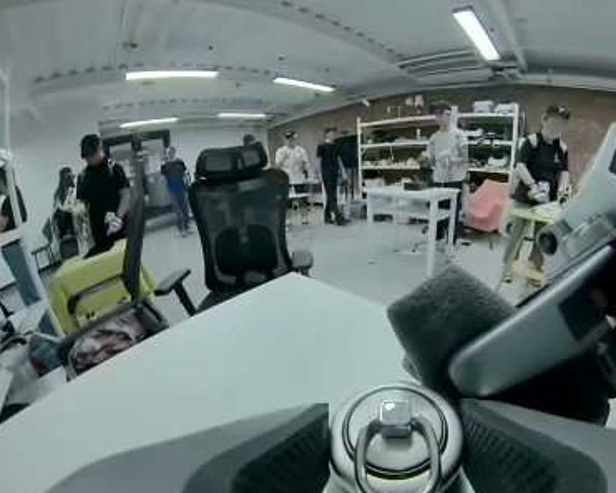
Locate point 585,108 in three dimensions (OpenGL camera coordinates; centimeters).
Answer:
(377.1, 231.9, -203.6)

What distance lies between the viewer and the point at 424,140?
3887 mm

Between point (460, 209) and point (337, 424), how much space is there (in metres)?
2.858

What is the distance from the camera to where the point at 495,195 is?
2776mm

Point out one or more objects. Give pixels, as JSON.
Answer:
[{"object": "steel ring cap", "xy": [392, 473]}]

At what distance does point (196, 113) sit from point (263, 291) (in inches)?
273.18

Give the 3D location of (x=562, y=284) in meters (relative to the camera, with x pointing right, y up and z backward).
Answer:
(0.105, -0.013, -0.069)

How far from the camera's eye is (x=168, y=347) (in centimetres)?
39.1

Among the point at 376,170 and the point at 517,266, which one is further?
the point at 376,170

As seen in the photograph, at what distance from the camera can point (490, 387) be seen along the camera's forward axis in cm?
7.6

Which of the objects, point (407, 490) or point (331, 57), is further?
point (331, 57)

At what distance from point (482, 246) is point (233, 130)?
6.427 m

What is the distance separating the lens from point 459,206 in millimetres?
2353

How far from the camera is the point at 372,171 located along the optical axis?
4880mm

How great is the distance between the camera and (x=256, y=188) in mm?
1320

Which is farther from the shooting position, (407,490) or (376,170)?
(376,170)

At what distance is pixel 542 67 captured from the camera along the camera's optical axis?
7.502 ft

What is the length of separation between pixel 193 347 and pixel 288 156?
4128 millimetres
